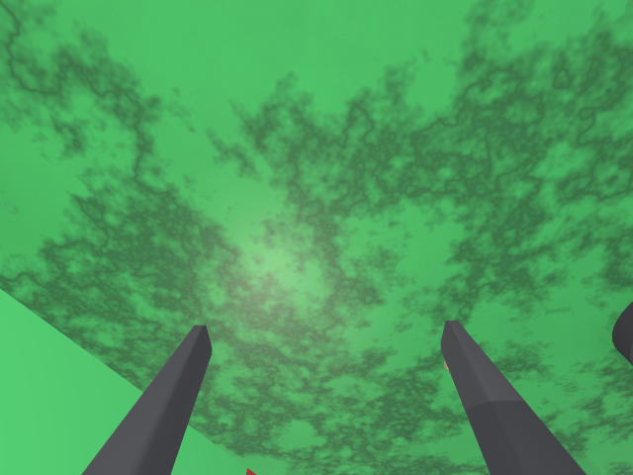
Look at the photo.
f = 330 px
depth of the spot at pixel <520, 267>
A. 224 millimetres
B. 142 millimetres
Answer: A
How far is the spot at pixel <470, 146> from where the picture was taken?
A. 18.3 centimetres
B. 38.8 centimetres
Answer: A
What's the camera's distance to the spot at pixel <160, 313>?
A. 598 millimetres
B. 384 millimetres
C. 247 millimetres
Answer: C
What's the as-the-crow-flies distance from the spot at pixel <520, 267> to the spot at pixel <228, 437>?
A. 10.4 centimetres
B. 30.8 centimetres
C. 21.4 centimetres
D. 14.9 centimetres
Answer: B
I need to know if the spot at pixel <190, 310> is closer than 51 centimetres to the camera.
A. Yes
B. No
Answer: A
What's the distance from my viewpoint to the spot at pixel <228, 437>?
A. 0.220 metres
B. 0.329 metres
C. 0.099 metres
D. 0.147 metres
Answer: B
